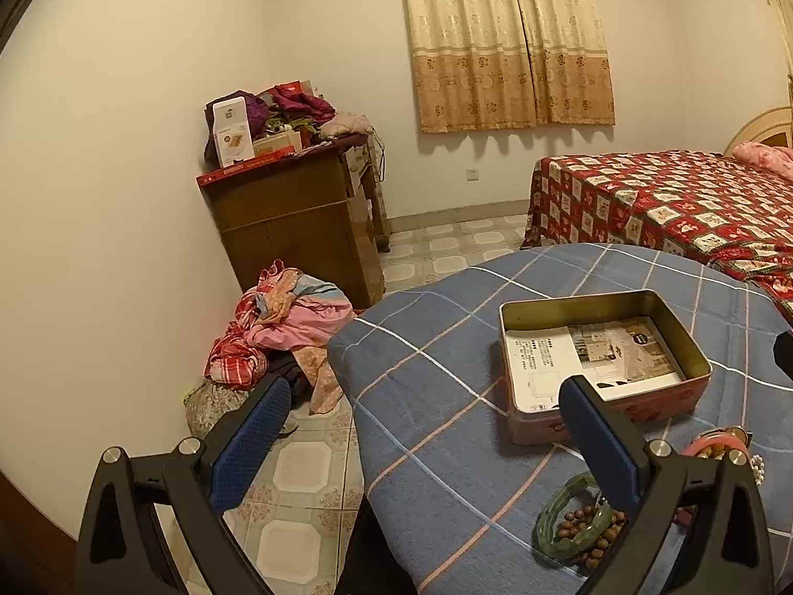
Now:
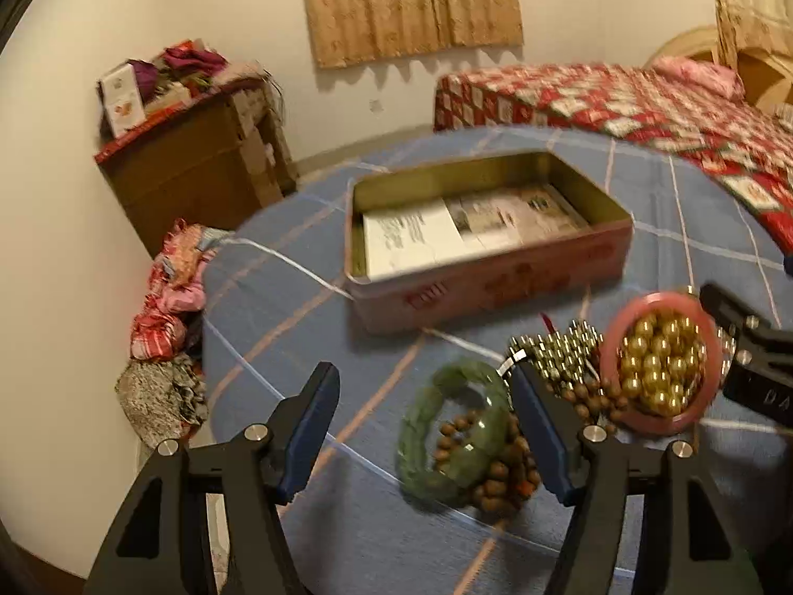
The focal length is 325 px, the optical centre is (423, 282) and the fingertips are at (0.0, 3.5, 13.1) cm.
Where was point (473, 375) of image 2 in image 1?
[592, 482]
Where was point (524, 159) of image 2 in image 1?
[633, 296]
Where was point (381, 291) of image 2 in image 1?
[537, 419]
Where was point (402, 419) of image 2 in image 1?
[543, 510]
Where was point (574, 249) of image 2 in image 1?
[667, 394]
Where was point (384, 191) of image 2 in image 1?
[522, 315]
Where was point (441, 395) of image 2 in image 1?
[569, 495]
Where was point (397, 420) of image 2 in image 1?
[534, 509]
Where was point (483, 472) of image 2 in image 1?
[593, 543]
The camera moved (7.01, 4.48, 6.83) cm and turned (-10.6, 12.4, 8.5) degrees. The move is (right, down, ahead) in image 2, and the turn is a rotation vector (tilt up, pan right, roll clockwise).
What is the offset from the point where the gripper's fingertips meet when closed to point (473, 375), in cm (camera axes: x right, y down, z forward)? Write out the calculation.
In image 1: (592, 482)
Lens distortion: too large to triangulate
Depth ≈ 14.4 cm
Right of the camera ≈ 2.3 cm
Down from the camera ≈ 4.3 cm
From the fingertips = (right, down, depth) - fingertips = (2.3, 4.3, 14.4) - (0.0, 3.5, 13.1) = (2.3, 0.8, 1.3) cm
Between the fingers? maybe
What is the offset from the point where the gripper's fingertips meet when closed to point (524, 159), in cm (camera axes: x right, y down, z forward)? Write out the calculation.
In image 1: (633, 296)
Lens distortion: too large to triangulate
Depth ≈ 29.8 cm
Right of the camera ≈ 10.2 cm
Down from the camera ≈ -12.4 cm
From the fingertips = (right, down, depth) - fingertips = (10.2, -12.4, 29.8) - (0.0, 3.5, 13.1) = (10.2, -15.9, 16.7) cm
Between the fingers? no
